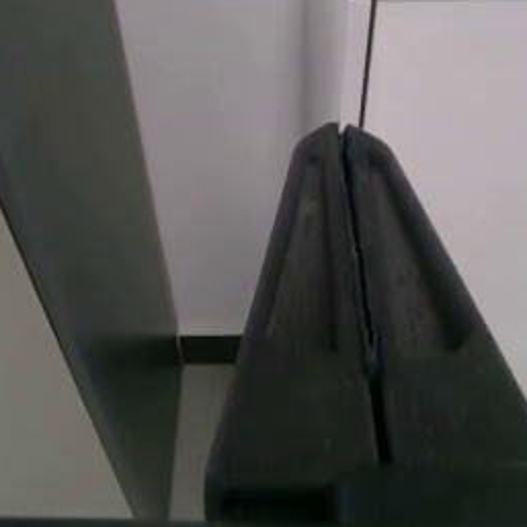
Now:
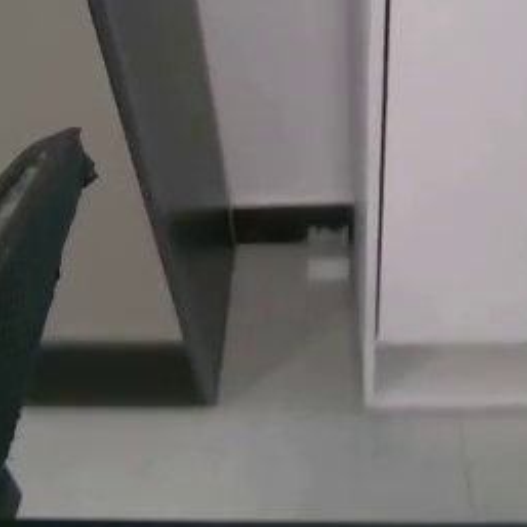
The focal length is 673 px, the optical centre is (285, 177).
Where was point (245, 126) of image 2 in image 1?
[191, 259]
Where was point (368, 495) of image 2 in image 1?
out of view
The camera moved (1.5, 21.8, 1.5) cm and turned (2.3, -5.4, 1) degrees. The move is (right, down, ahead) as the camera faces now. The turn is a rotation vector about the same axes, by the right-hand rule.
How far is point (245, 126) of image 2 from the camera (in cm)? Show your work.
In image 1: (191, 259)
Lens distortion: small
Corrected for the turn = (191, 259) rotated by (-2.3, 5.4, -1) degrees = (256, 287)
Disparity in y = 287 - 126 = 161 px
Pixels from centre = 287 - 177 = 110 px
Depth = (focal length * move down - pixels from centre * move ahead) / disparity = (673 * 21.8 - 110 * 1.5) / 161 = (14671.4 - 165) / 161 = 14506.4 / 161 = 90.1 cm
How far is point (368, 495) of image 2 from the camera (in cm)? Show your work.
In image 1: out of view, so can't triangulate
Depth ~ 64.8 cm
